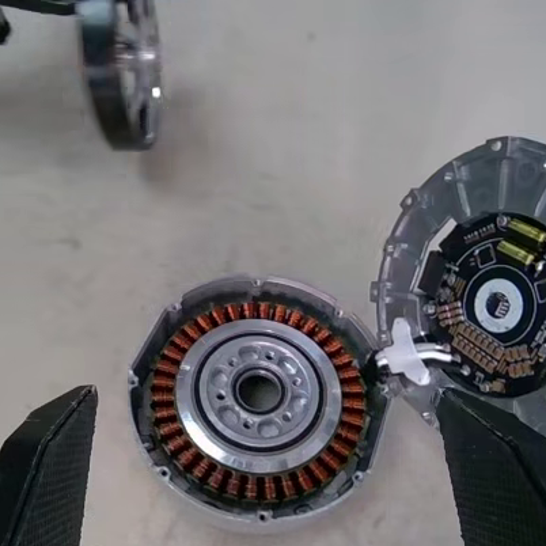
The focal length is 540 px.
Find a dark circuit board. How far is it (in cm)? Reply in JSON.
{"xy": [503, 281], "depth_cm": 15.0}
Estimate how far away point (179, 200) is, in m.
0.262
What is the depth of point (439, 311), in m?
0.170
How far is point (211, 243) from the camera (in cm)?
24.8
